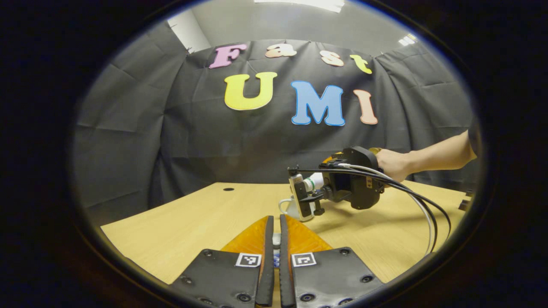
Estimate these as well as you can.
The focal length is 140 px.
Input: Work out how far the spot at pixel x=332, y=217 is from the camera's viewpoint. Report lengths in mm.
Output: 346
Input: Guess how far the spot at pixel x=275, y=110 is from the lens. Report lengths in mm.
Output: 779
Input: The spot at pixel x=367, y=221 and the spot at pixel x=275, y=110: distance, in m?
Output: 0.764
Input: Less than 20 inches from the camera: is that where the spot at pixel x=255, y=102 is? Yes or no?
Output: no
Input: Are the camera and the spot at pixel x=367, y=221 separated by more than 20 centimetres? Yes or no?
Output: yes
